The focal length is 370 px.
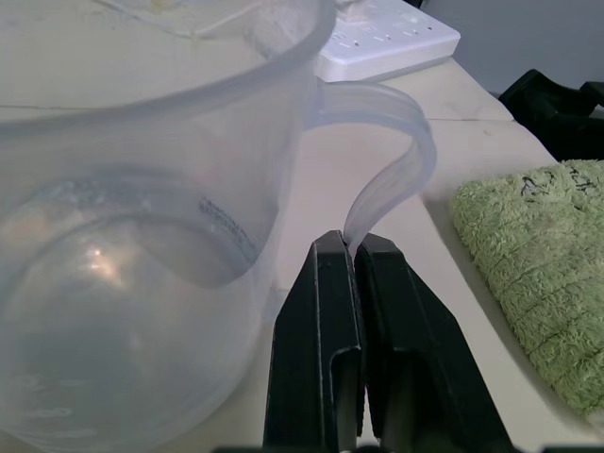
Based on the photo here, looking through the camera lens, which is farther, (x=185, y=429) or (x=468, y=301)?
(x=468, y=301)

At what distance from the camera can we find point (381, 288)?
6.8 centimetres

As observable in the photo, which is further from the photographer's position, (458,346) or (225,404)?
(225,404)

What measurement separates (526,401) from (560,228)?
87 mm

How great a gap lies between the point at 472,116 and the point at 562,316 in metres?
0.220

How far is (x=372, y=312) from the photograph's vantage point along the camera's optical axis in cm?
6.6

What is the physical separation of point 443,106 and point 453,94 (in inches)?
1.35

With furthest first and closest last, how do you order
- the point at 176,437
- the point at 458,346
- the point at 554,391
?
the point at 554,391, the point at 176,437, the point at 458,346

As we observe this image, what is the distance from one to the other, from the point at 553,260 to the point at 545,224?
0.079 ft

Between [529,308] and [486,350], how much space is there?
0.026 metres

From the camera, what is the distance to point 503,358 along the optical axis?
16.1cm

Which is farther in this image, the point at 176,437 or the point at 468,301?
the point at 468,301

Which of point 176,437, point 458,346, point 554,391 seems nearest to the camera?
point 458,346

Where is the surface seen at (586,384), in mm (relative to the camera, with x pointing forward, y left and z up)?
(140, -109, -59)

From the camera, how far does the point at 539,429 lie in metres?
0.145

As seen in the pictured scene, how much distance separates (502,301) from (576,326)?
0.028 meters

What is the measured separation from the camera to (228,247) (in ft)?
0.523

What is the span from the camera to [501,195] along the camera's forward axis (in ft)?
0.649

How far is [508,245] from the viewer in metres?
0.176

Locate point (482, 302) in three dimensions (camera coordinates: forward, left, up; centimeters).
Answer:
(17.8, -8.9, -3.6)

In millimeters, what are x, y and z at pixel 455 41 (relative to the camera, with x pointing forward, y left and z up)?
(377, -161, 188)

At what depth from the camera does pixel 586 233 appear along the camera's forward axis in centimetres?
18.5

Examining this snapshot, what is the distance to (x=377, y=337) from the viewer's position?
6.2 centimetres
